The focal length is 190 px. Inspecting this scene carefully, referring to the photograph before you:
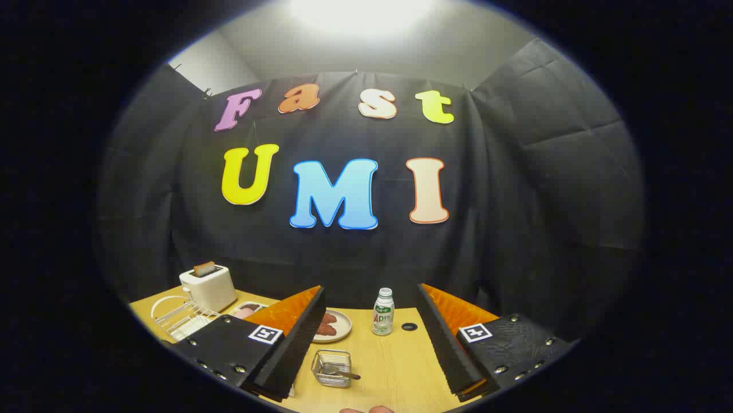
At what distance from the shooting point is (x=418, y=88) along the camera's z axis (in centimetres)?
73.9

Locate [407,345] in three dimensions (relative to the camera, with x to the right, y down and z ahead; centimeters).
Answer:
(9.7, 42.2, 39.3)

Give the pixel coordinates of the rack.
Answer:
(181, 315)

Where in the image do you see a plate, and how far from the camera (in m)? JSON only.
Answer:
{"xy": [338, 327], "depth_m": 0.486}

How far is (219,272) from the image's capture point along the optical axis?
1.545 ft

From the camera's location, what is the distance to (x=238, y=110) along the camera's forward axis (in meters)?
0.657

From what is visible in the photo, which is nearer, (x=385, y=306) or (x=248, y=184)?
(x=385, y=306)

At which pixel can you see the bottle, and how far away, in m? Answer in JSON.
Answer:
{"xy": [383, 312], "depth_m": 0.437}

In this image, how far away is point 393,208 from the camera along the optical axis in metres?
0.682

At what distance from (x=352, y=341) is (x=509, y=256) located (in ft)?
2.192

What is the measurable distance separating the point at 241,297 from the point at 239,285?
80 mm

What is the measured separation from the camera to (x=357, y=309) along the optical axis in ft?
2.139

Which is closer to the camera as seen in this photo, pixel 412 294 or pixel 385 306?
pixel 385 306

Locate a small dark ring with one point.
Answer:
(410, 327)

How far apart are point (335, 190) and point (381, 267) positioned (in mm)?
367

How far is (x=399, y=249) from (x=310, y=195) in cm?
40.1

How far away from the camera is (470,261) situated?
691mm

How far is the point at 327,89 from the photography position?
27.90 inches

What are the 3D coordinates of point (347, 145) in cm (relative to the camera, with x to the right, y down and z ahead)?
(-9.7, -30.6, 69.1)

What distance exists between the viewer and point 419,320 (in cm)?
53.3

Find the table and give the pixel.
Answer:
[394,373]

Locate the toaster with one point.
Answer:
[209, 287]
